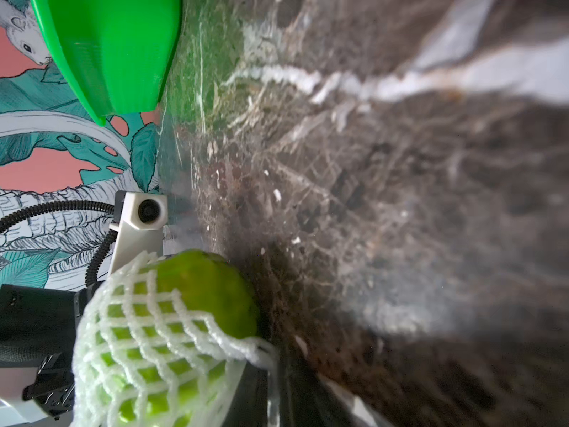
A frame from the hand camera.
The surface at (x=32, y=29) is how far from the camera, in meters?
0.476 meters

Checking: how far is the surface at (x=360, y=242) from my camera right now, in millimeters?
63 millimeters

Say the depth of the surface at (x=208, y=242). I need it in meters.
0.200 meters

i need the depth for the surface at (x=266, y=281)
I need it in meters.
0.111 meters

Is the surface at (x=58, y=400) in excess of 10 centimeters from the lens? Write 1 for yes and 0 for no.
1

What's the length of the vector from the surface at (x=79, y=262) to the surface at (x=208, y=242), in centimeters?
58.3 centimeters

